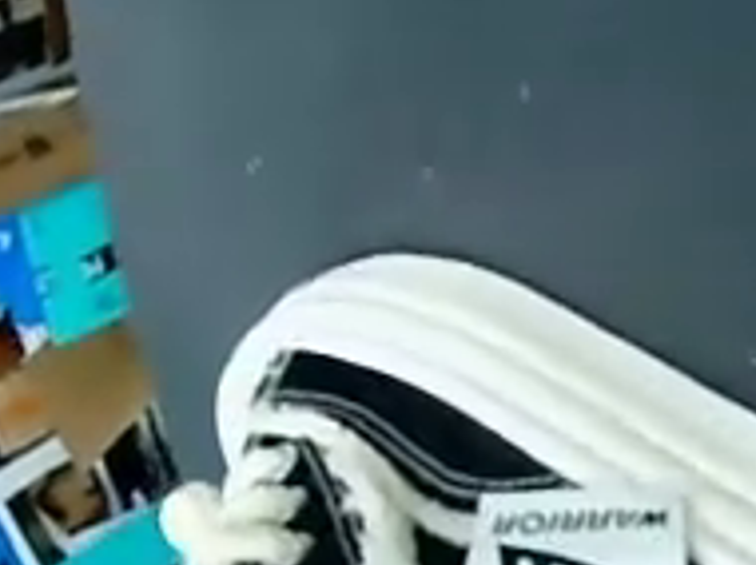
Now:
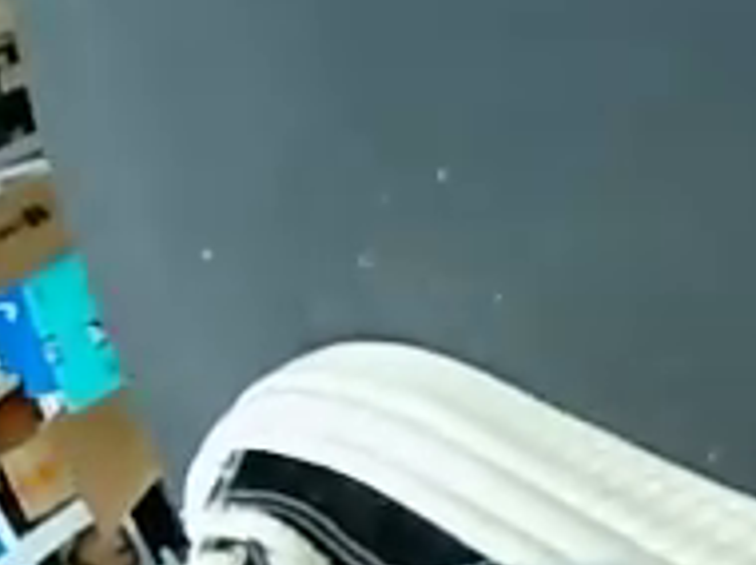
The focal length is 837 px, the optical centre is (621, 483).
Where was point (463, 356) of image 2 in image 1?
[515, 274]
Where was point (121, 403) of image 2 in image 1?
[116, 334]
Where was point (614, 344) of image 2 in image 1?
[671, 280]
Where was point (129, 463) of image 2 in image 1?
[111, 401]
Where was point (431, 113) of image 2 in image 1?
[517, 55]
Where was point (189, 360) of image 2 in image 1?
[206, 288]
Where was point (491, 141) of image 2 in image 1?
[575, 85]
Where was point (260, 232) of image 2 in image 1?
[311, 161]
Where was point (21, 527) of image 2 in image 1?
out of view
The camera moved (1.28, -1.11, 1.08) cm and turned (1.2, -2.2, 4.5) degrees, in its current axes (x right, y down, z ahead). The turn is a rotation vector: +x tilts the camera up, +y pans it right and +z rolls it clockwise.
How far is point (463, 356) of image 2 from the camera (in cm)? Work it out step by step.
Match in image 1: (515, 274)
Lens distortion: small
Corrected for the turn = (515, 274) rotated by (-1.2, 2.2, -4.5) degrees = (533, 301)
Shift in x = 533 - 463 = 70 px
Pixels from centre = 533 - 621 = -88 px
Depth = (focal length · move right - pixels from centre · move ahead) / shift = (837 · 1.28 - (-88) · 1.08) / 70 = (1071.36 - (-95.04)) / 70 = 1166.4 / 70 = 16.7 cm
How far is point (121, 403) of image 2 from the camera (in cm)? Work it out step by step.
Match in image 1: (116, 334)
Lens distortion: too large to triangulate
Estimated depth ≈ 150.5 cm
